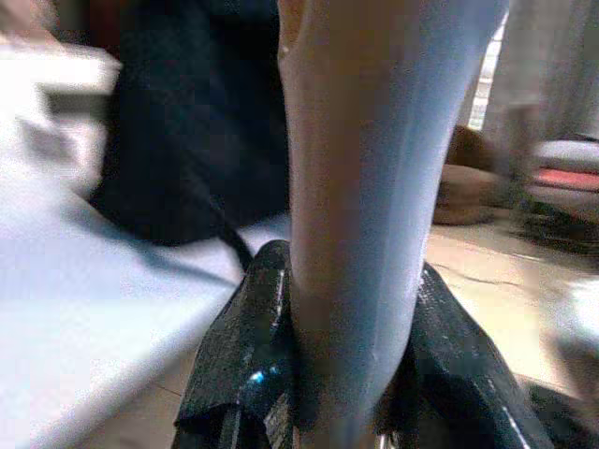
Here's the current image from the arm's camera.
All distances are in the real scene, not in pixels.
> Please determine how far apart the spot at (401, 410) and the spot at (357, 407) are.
0.008 metres
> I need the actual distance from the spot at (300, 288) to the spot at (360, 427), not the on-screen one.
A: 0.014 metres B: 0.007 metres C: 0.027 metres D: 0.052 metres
C
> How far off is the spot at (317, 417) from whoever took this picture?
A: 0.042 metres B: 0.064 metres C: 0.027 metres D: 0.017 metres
B
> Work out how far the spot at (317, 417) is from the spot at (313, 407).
0.002 metres
